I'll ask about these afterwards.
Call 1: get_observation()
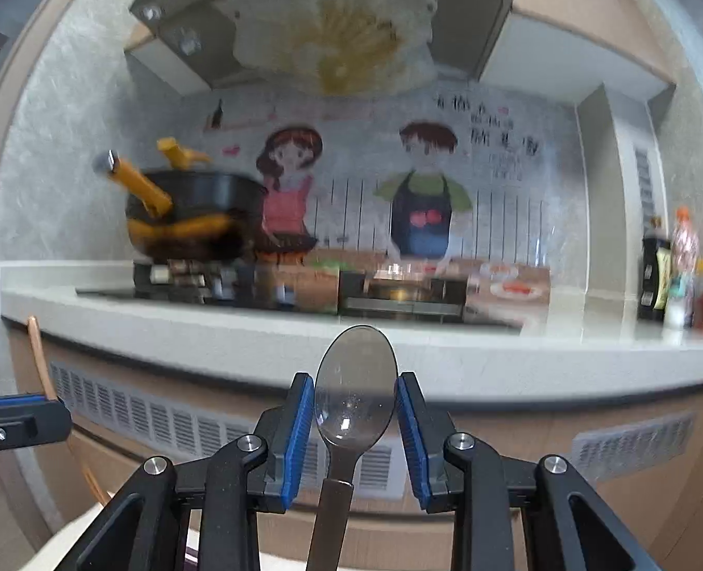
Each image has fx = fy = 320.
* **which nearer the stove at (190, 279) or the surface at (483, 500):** The surface at (483, 500)
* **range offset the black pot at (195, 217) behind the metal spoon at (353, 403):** 372mm
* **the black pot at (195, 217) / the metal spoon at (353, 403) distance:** 489mm
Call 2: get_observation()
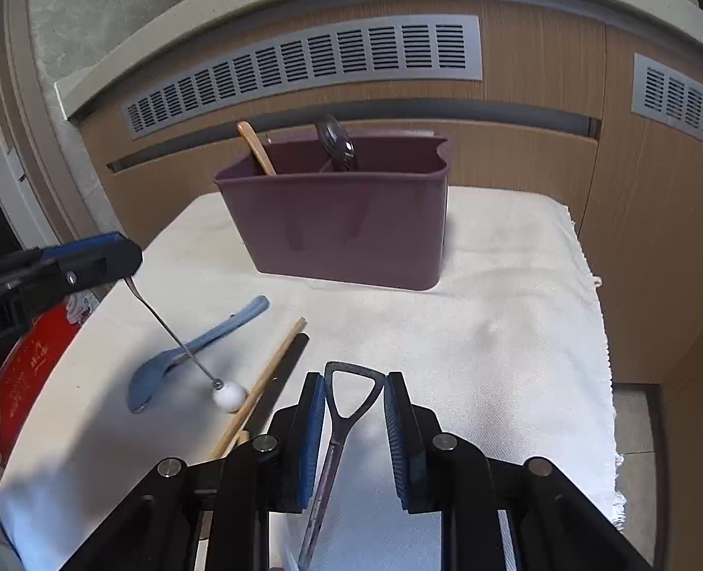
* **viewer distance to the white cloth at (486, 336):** 211mm
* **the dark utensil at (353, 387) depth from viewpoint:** 202mm
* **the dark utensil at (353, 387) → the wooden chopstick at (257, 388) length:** 68mm
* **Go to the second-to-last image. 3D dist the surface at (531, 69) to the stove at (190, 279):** 1042mm
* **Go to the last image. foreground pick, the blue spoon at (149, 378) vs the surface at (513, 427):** The surface at (513, 427)
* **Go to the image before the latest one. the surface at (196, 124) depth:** 907mm
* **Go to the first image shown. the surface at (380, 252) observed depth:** 855mm
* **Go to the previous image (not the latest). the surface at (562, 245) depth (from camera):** 793mm
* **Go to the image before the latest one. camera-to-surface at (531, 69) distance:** 660mm
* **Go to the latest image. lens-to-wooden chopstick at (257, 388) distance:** 208mm
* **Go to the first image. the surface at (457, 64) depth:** 732mm
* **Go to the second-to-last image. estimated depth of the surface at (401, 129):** 836mm
